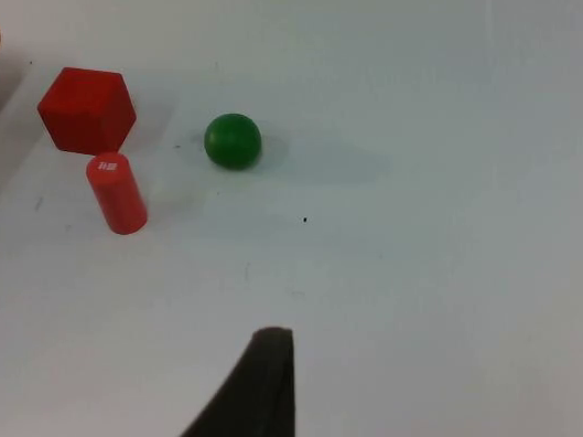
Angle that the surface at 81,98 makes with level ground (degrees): 2
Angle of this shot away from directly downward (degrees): 39
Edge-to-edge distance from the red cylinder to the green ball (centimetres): 6.1
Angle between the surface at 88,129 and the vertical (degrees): 3
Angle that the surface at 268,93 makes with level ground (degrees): 0
